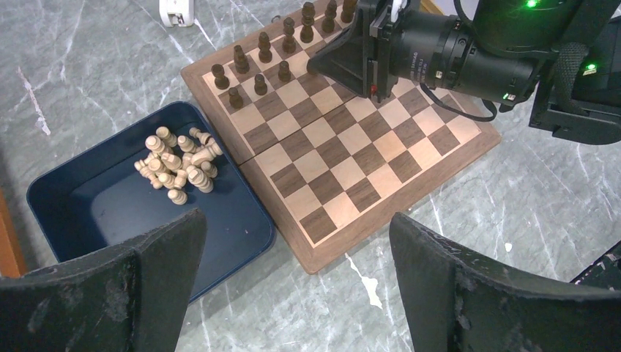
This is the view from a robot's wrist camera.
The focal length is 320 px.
With the gripper as reference, the dark pawn at (x=222, y=82) sits to the left.
Given the board at (x=341, y=157) and the dark blue tray at (x=97, y=204), the closer one to the gripper is the board.
Looking down the gripper's axis, the fingertips are behind the dark pawn at (x=222, y=82) by 0.239m.
